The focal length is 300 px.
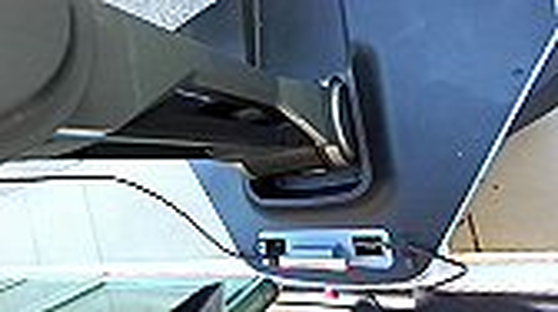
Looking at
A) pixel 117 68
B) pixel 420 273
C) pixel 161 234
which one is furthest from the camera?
pixel 161 234

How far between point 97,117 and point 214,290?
0.367 ft

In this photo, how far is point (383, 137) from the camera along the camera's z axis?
41.3 centimetres

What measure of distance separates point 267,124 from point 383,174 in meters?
0.184

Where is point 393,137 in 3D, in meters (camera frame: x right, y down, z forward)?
(0.156, -0.025, 0.407)

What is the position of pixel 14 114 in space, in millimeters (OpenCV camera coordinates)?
(-89, -14, 101)

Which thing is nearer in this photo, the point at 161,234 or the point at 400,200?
the point at 400,200

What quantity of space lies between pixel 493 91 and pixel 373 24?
0.580 ft

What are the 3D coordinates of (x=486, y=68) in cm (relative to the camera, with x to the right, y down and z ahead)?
(24.9, -10.6, 36.1)

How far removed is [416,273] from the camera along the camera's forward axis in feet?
1.282

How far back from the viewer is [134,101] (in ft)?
0.569

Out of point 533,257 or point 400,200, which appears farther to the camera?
point 533,257

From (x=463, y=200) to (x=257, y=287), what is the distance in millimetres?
640

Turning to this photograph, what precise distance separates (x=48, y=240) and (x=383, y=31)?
189.3 centimetres

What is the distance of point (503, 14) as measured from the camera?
1.155ft

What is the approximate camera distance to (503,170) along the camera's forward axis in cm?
58.3

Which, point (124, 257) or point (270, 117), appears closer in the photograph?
point (270, 117)

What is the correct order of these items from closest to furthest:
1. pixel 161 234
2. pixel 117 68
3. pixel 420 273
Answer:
pixel 117 68, pixel 420 273, pixel 161 234

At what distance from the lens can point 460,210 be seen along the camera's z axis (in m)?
0.369

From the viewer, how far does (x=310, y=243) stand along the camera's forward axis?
18.63 inches

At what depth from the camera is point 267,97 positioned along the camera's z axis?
29.4cm

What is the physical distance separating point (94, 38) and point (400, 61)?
1.235 feet

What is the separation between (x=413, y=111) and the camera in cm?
39.7
